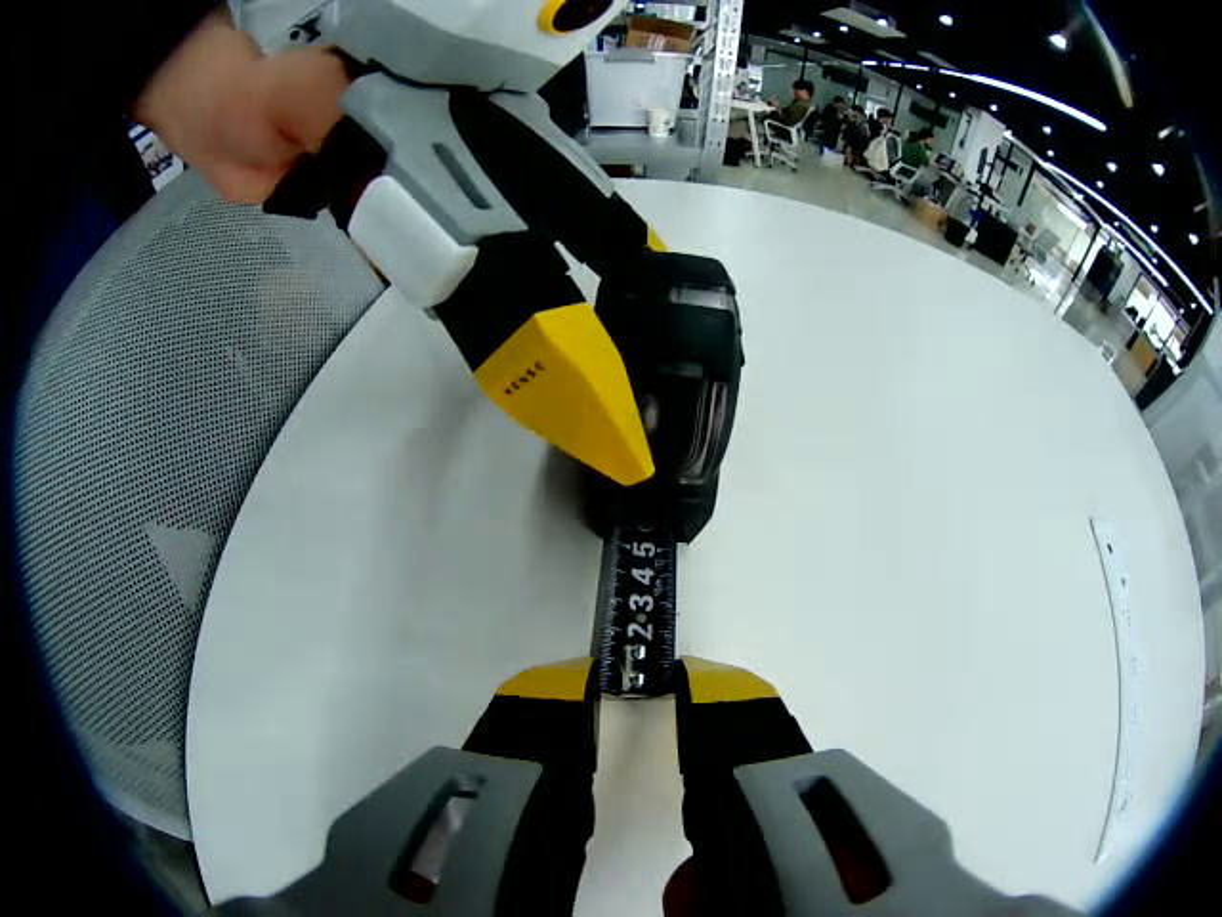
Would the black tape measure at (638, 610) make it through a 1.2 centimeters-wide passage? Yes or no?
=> No.
